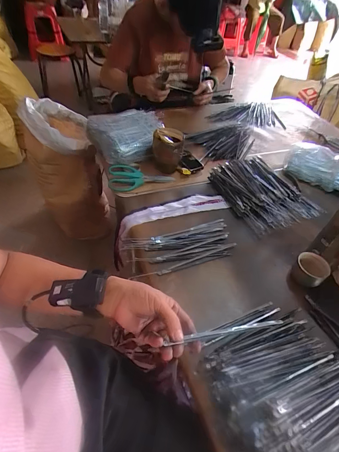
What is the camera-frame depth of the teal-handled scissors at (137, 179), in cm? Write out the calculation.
Edge pixels: (108, 179), (174, 179)
Actual size across the line of sight ≈ 18.3 cm
Size in the image = 174 − 108 = 66 px
Focal length ≈ 260 px
Depth = focal length × actual size / size in the image = 260 × 18.3 / 66 = 72.1 cm
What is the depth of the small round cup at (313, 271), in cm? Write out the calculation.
Edge pixels: (296, 259), (328, 276)
Actual size across the line of sight ≈ 7.5 cm
Size in the image = √((328 − 296)² + (276 − 259)²) = 36 px
Depth = focal length × actual size / size in the image = 260 × 7.5 / 36 = 54.2 cm
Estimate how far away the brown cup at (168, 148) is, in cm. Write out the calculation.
Edge pixels: (167, 128), (167, 174)
Actual size across the line of sight ≈ 13.3 cm
Size in the image = 174 − 128 = 46 px
Depth = focal length × actual size / size in the image = 260 × 13.3 / 46 = 75.2 cm
